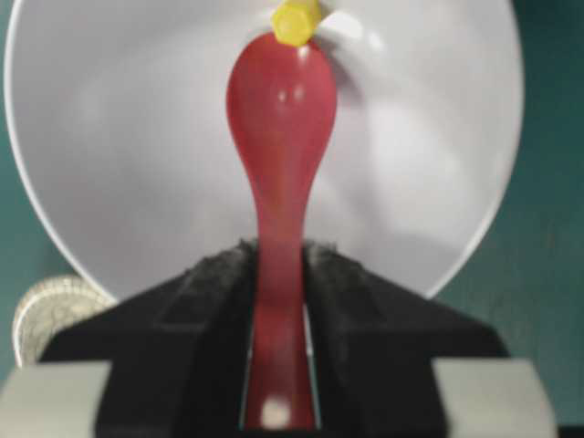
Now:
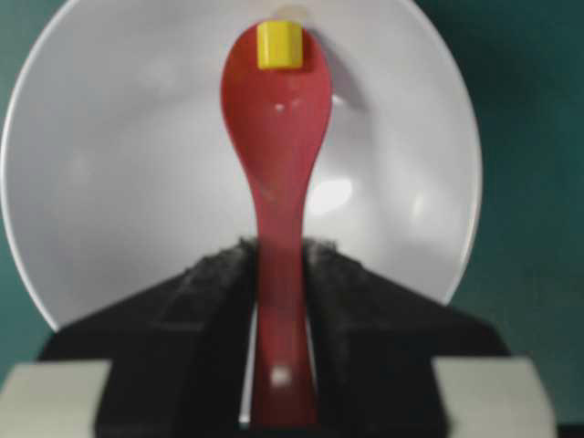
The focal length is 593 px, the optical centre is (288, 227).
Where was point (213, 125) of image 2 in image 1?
[241, 43]
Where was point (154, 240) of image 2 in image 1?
[171, 161]
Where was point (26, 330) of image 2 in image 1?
[34, 236]
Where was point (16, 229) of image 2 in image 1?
[31, 145]
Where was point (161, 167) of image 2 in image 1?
[182, 84]
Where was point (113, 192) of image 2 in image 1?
[131, 108]
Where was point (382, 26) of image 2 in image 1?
out of view
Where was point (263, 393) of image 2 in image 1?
moved
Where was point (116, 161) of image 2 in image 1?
[135, 75]
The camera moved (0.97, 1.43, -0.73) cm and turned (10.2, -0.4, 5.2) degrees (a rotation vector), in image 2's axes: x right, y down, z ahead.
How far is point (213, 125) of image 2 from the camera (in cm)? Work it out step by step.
Same point in image 1: (241, 43)
Lens distortion: small
Corrected for the turn = (241, 43) rotated by (-10.2, 0.4, -5.2) degrees = (236, 158)
Disparity in y = 158 − 125 = 33 px
Pixels from centre = 158 − 227 = -69 px
Depth = (focal length × move down − pixels from centre × move ahead) / disparity = (593 × 1.43 − (-69) × (-0.73)) / 33 = (847.99 − 50.37) / 33 = 797.62 / 33 = 24.2 cm
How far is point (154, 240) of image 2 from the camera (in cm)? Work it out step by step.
Same point in image 1: (171, 161)
Lens distortion: small
Corrected for the turn = (171, 161) rotated by (-10.2, 0.4, -5.2) degrees = (175, 277)
Disparity in y = 277 − 240 = 37 px
Pixels from centre = 277 − 227 = 50 px
Depth = (focal length × move down − pixels from centre × move ahead) / disparity = (593 × 1.43 − 50 × (-0.73)) / 37 = (847.99 − (-36.5)) / 37 = 884.49 / 37 = 23.9 cm
